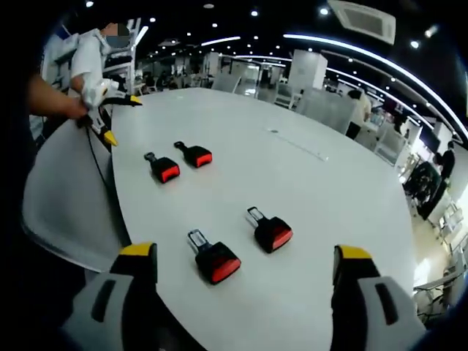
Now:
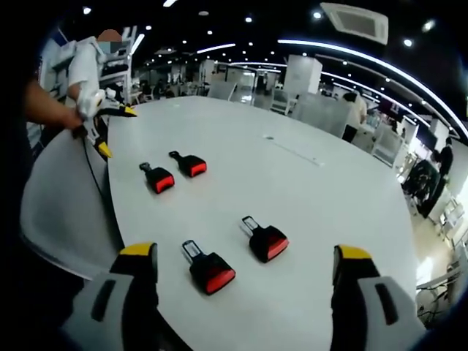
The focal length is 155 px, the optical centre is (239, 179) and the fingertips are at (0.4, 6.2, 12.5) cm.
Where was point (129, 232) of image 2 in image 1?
[133, 222]
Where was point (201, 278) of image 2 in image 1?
[206, 267]
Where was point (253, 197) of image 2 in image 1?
[258, 188]
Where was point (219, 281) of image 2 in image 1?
[225, 270]
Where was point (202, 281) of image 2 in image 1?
[207, 270]
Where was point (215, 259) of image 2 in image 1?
[221, 248]
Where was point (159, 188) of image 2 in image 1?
[165, 177]
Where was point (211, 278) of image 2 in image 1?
[216, 268]
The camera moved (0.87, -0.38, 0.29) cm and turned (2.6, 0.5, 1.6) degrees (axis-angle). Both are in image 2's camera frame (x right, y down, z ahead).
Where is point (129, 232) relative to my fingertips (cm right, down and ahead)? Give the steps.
In image 1: (133, 222)
Lens distortion: too large to triangulate
Estimated depth: about 21.3 cm
Right of the camera: about -19.6 cm
Down from the camera: about 9.4 cm
From the fingertips = (right, down, depth) - fingertips = (-19.6, 9.4, 21.3) - (0.4, 6.2, 12.5) = (-20.0, 3.2, 8.8) cm
Would the fingertips close on that exact spot? no
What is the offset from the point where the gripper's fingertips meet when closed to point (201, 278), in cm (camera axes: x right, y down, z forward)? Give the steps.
In image 1: (206, 267)
Lens distortion: too large to triangulate
Estimated depth: about 16.3 cm
Right of the camera: about -4.8 cm
Down from the camera: about 12.5 cm
From the fingertips = (right, down, depth) - fingertips = (-4.8, 12.5, 16.3) - (0.4, 6.2, 12.5) = (-5.2, 6.3, 3.8) cm
Would the fingertips close on that exact spot? no
